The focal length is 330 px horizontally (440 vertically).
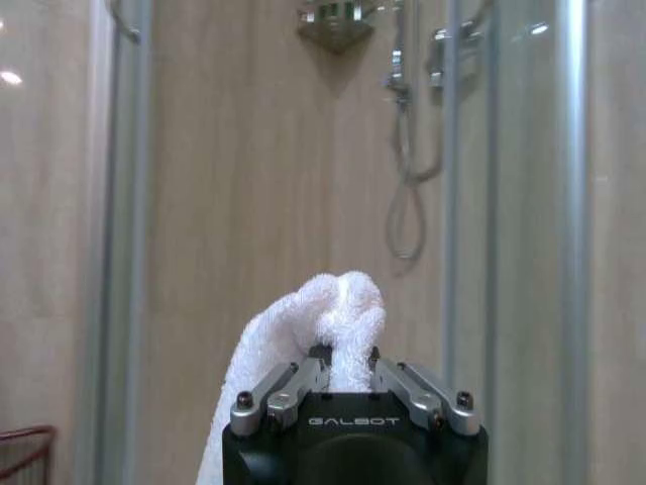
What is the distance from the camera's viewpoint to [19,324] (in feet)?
1.762

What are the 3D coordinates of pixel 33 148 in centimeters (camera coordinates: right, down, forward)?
(-49.7, -12.6, 54.9)

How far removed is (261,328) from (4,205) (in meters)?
0.604

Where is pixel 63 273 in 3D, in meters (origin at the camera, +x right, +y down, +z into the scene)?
(-0.444, 0.033, 0.544)

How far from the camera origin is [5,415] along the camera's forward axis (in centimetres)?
52.8

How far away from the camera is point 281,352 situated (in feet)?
0.663

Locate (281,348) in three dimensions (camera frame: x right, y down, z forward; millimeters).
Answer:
(-28, 47, 203)

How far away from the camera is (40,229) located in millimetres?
544

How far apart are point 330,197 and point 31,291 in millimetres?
615

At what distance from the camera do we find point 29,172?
0.546 metres

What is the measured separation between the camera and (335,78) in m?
0.870

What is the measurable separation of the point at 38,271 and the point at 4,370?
13.0 centimetres

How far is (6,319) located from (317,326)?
0.616 m

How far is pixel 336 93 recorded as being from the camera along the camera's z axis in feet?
2.856

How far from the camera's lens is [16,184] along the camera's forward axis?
542 mm

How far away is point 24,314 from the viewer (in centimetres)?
53.8
